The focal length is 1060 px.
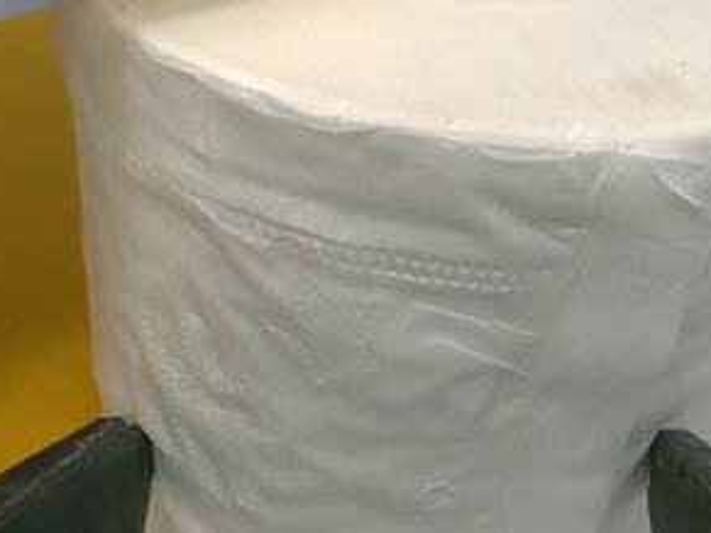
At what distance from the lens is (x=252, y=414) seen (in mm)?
126

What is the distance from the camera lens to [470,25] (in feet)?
0.386

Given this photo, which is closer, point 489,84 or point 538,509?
point 489,84

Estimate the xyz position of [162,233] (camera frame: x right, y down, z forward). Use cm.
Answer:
(-2.1, -0.4, 11.9)

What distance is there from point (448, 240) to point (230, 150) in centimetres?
2.4

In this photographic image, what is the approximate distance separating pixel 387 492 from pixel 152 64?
0.057 m

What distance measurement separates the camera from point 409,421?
0.398ft

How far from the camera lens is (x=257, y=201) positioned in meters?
0.109

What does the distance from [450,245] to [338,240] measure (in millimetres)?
11

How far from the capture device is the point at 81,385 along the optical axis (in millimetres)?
210

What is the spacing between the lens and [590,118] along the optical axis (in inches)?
4.10

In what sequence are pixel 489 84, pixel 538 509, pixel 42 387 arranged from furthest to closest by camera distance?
pixel 42 387, pixel 538 509, pixel 489 84

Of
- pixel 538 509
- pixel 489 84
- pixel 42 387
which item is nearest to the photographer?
pixel 489 84

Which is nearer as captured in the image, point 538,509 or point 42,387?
point 538,509

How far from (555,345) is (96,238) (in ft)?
0.192

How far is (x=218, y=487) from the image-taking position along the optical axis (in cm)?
13.5

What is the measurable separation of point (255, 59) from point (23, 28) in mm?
237

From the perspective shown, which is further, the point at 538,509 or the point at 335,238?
the point at 538,509

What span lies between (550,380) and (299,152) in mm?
39

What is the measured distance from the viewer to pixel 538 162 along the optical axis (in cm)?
10.1

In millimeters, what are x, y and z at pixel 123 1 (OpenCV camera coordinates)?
(-24, -28, 116)

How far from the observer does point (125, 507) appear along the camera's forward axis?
0.457ft

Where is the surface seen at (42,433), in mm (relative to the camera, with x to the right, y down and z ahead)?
(-58, 31, 199)
